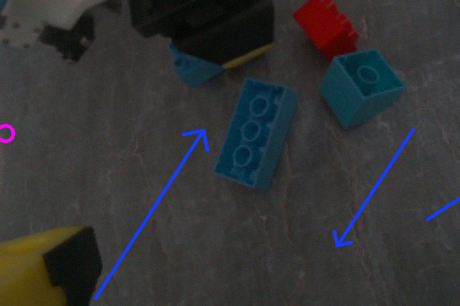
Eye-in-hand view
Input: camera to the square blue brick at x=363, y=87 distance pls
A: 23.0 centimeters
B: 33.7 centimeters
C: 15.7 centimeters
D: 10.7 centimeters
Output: A
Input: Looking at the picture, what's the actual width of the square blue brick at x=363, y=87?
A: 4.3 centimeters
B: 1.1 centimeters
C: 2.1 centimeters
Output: A
